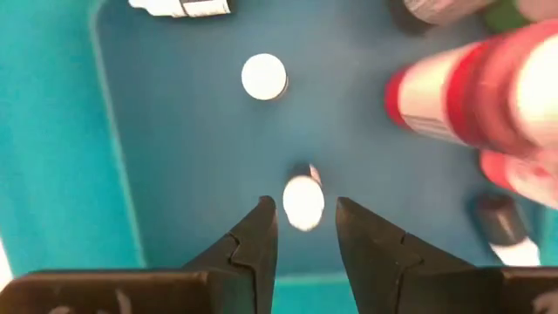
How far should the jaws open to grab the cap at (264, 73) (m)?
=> 0.017
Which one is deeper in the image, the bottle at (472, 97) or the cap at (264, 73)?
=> cap
